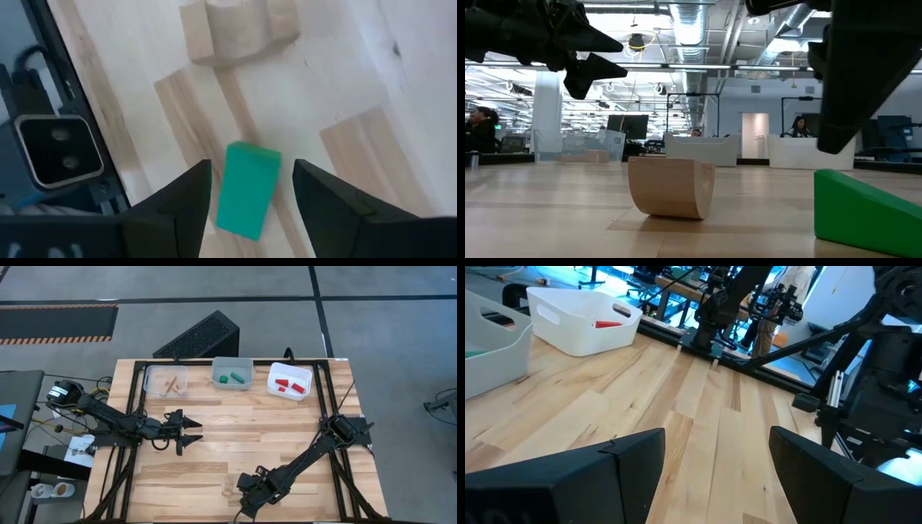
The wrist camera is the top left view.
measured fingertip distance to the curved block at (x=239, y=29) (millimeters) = 72
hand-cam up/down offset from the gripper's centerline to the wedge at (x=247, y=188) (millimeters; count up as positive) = -19
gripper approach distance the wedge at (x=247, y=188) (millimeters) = 11
